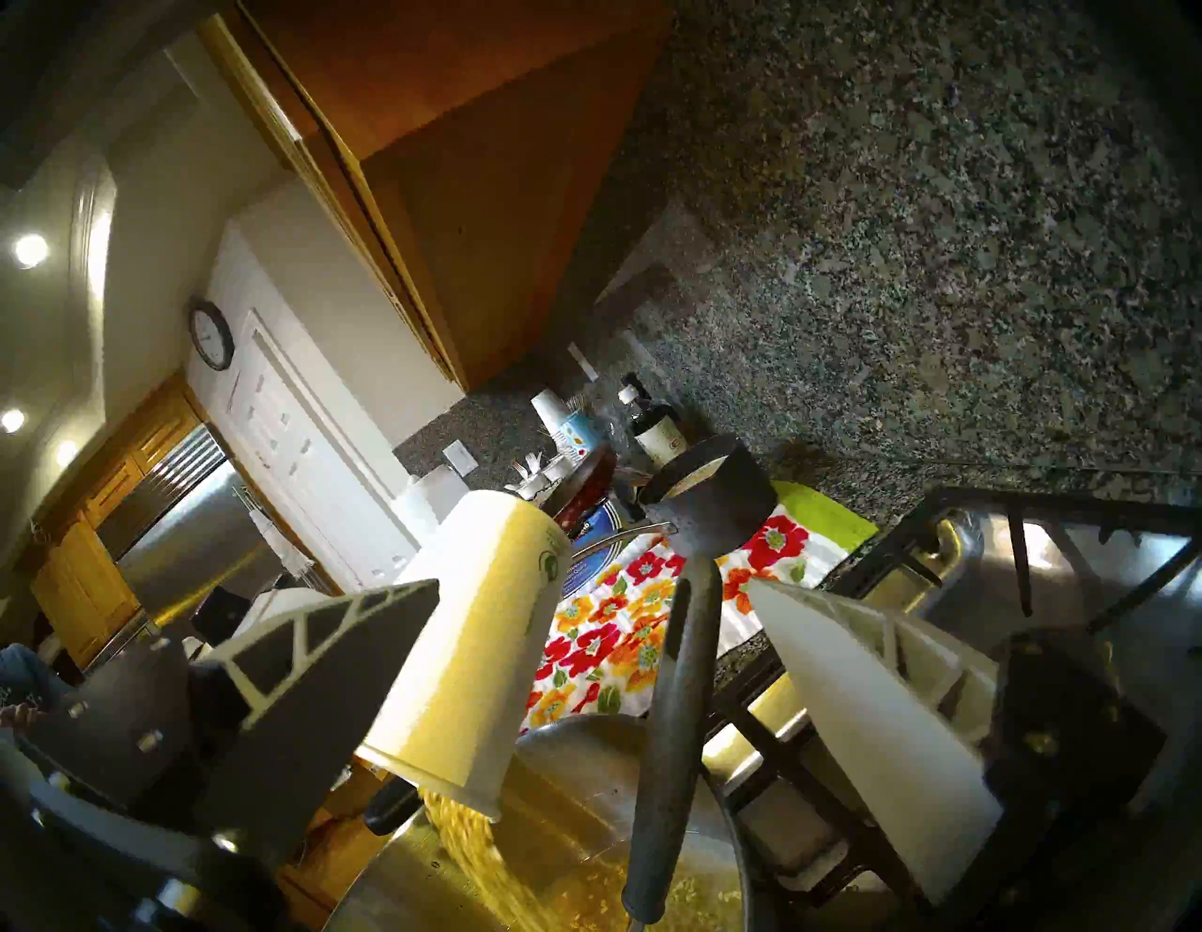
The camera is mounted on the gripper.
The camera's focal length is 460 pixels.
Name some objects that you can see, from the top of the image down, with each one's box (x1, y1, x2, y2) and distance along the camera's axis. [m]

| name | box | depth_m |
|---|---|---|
| round wall clock | [189, 300, 234, 371] | 1.666 |
| white door | [229, 339, 415, 588] | 1.755 |
| dark glass bottle | [618, 373, 688, 468] | 0.757 |
| stainless steel refrigerator | [97, 425, 285, 662] | 1.958 |
| metal cooking pot | [572, 434, 778, 562] | 0.493 |
| floral dish towel | [522, 483, 877, 733] | 0.509 |
| blue plate | [562, 499, 624, 598] | 0.672 |
| metal cooking pot | [325, 715, 752, 932] | 0.214 |

